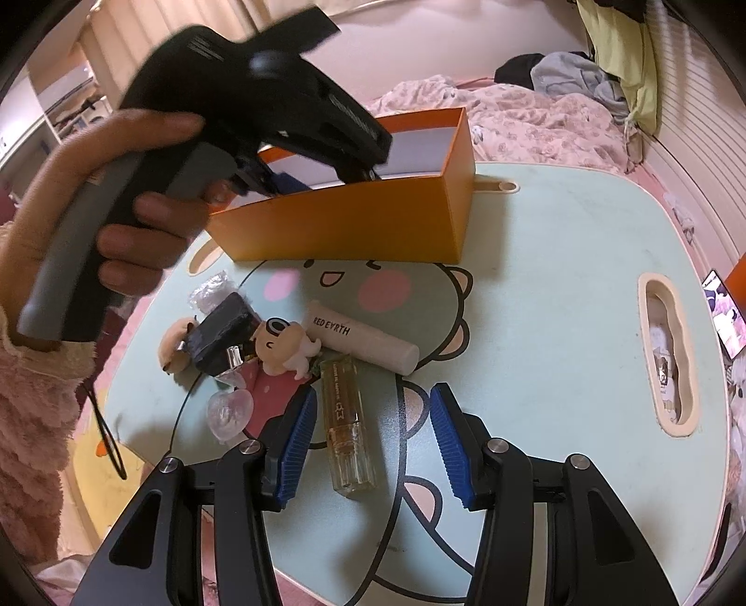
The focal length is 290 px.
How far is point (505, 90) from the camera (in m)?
0.74
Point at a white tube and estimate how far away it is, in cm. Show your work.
Position in the image: (340, 333)
Edges: (353, 356), (367, 324)
Size in pixels = √((367 − 353)² + (356 − 324)²) = 35 px
True size ≈ 1.9 cm
Depth = focal length × true size / size in pixels = 290 × 1.9 / 35 = 15.7 cm
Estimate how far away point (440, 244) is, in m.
0.17
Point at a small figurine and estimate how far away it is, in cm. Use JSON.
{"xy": [286, 348], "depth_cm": 14.9}
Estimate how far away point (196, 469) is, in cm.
6.7
